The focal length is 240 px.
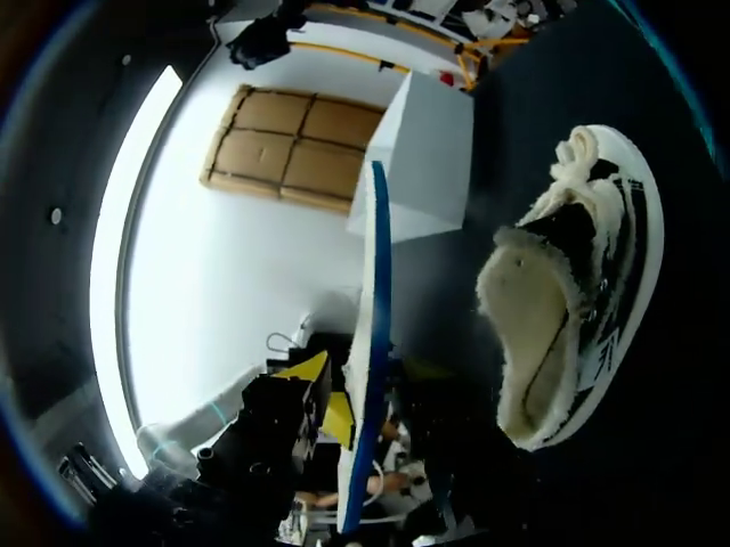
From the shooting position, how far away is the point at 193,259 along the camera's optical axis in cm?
135.2

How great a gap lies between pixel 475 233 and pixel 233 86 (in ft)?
7.08

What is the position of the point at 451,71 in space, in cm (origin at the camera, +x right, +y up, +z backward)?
(75.9, 172.6, -146.3)

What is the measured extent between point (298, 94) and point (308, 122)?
0.951 feet

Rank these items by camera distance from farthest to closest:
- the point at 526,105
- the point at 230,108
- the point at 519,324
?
1. the point at 230,108
2. the point at 526,105
3. the point at 519,324

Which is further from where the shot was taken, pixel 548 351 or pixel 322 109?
pixel 322 109

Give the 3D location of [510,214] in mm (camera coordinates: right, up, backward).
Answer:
(183, 68, -256)

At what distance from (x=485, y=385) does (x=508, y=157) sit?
0.30 metres

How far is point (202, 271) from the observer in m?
1.37

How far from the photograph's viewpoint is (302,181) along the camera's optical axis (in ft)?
4.47

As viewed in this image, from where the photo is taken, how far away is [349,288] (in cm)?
156.9

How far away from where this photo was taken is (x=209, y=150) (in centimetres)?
126.1

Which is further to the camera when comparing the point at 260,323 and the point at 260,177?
the point at 260,323

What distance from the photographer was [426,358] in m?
0.37

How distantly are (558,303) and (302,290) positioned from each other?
1.47m

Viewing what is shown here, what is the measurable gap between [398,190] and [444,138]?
0.454ft

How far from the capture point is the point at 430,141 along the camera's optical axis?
1.131 feet

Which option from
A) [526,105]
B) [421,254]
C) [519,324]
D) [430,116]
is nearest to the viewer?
[519,324]

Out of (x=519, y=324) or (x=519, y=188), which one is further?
(x=519, y=188)

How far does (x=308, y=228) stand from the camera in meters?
1.50

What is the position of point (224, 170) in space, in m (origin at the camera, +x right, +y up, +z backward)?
(-0.918, 0.651, -1.296)

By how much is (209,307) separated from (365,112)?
5.562 feet

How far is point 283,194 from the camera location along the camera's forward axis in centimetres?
135.9
